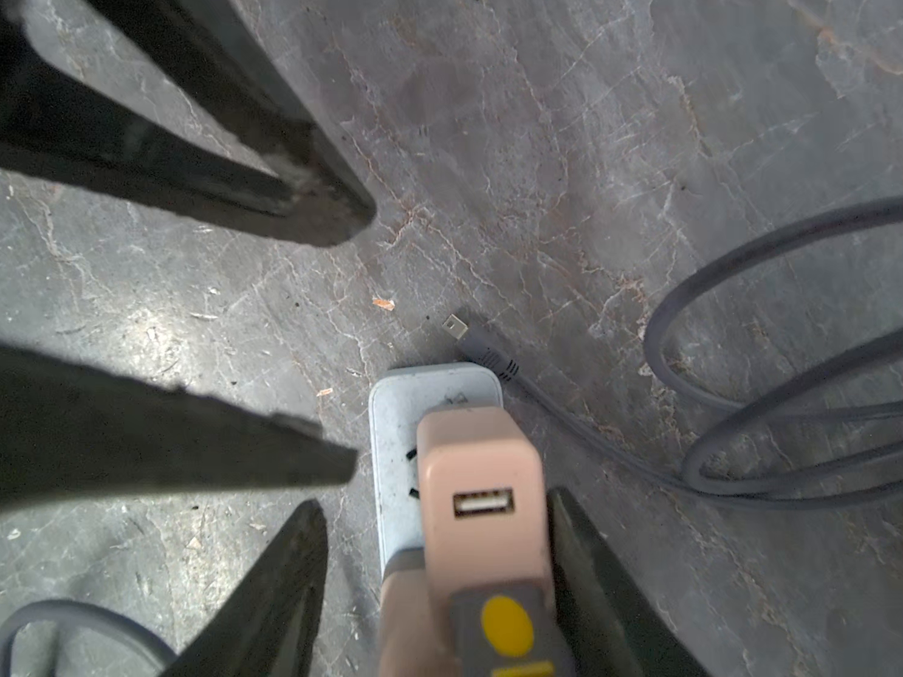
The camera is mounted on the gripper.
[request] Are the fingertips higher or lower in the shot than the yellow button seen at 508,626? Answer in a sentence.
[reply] The fingertips are higher in the shot.
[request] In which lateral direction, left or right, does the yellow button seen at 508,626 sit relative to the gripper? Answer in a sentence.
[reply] The side of the gripper that the yellow button seen at 508,626 is on is the right.
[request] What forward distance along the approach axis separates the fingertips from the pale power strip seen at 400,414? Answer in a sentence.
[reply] The pale power strip seen at 400,414 lies ahead of the gripper tips, along the gripper axis, by 1.4 inches.
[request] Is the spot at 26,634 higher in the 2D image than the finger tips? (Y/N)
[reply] N.
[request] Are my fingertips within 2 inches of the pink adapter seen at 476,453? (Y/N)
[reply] Y
